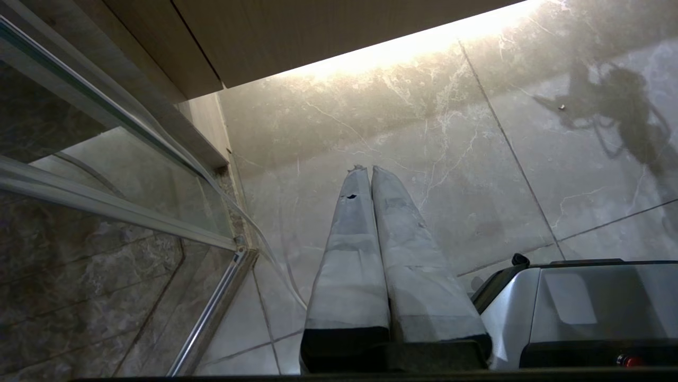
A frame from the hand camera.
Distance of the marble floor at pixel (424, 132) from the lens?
About 702mm.
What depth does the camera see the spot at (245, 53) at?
About 450mm.
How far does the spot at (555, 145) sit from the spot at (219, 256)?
About 692mm.
